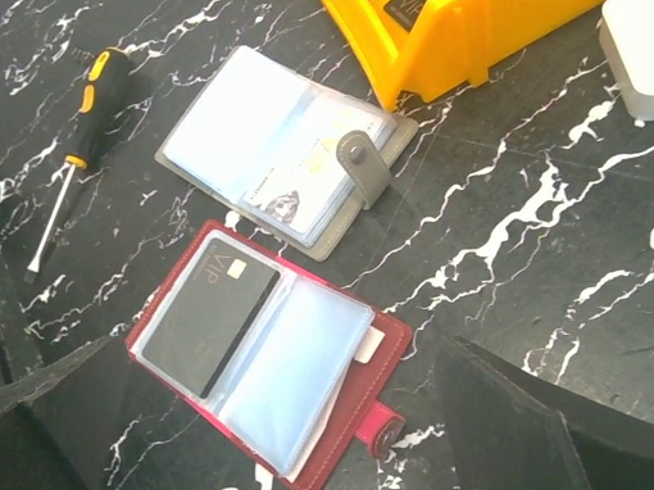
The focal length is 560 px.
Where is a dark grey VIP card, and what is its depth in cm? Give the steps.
Pixel: (212, 312)
Edges: (172, 376), (246, 253)
Apparent size = √((246 − 172)² + (376 − 253)²) = 144 px
Real size ≈ 8.4 cm
Depth = focal length × real size ÷ apparent size = 560 × 8.4 ÷ 144 = 32.7 cm
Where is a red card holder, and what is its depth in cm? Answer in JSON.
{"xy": [363, 418], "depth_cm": 28.5}
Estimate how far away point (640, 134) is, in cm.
28.4
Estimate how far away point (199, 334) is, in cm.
33.0
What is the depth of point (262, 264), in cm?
33.1
